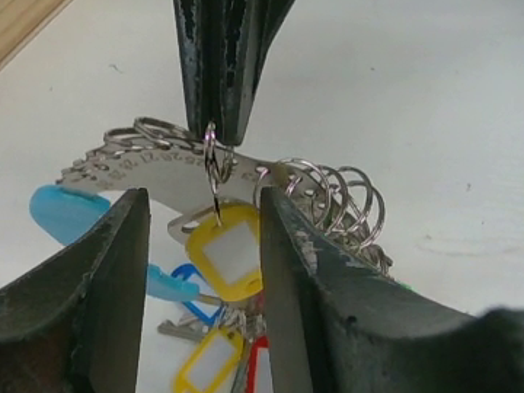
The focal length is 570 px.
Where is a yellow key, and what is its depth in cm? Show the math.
Location: (213, 360)
Opposite edges: (192, 355), (224, 381)
Size in the image = √((224 − 192)² + (381 − 355)²) = 41 px
True size ≈ 2.2 cm
Distance = focal length × true size / size in the image = 570 × 2.2 / 41 = 30.6 cm
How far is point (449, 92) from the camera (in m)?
0.36
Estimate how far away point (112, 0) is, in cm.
50.9
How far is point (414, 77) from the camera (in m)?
0.38
